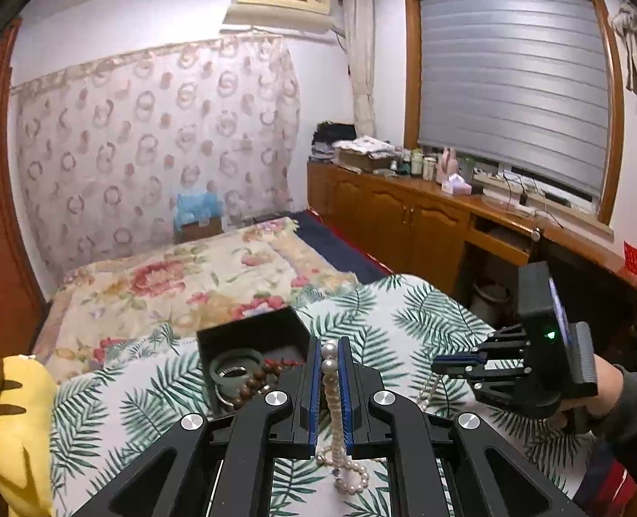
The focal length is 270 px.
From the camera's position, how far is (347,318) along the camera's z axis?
1.334 feet

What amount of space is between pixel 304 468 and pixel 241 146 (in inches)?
83.23

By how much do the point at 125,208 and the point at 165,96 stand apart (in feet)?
2.816

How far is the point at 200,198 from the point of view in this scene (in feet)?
6.228

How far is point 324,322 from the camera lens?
0.399 meters

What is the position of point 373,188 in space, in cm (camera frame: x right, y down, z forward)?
(35.2, -46.1, 171.6)

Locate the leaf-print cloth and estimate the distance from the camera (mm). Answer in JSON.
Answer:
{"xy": [397, 326], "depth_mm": 390}

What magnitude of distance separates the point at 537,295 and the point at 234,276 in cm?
104.2

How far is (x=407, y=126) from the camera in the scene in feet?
5.893

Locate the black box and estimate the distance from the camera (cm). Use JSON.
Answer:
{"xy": [259, 330], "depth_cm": 33.6}

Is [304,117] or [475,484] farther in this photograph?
[304,117]

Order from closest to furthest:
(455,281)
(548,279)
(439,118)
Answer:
(548,279) < (455,281) < (439,118)

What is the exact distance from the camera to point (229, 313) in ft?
2.738

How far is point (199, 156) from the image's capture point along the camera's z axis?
181.1 cm

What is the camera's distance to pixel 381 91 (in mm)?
1885

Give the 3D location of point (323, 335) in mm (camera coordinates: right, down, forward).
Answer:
(6, 109, 376)

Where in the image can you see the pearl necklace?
[335,412]

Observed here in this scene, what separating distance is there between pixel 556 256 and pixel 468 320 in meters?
0.502

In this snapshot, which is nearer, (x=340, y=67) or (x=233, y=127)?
(x=233, y=127)

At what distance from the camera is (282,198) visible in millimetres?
2260
